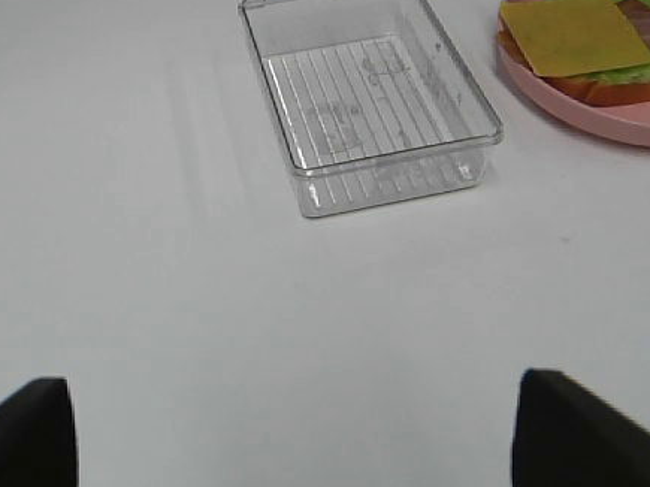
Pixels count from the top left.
pixel (126, 456) depth (from camera) ... 14.6 inches.
pixel (629, 341) distance to camera ... 16.4 inches.
pixel (138, 9) observed depth ... 24.4 inches.
pixel (138, 9)–pixel (126, 456) distance ... 15.7 inches.
measured depth of pixel (229, 345) ... 16.2 inches.
distance from pixel (629, 341) to pixel (229, 345) ... 8.7 inches.
pixel (215, 345) z-depth ... 16.2 inches.
